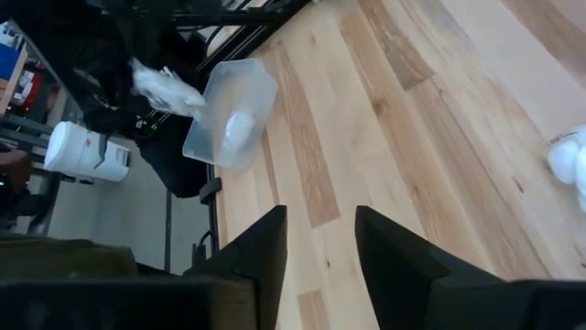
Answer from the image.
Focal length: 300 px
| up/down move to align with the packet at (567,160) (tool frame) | down: 2 centimeters |
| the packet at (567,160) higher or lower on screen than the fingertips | higher |
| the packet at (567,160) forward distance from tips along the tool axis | 12 centimeters |
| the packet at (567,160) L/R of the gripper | right |
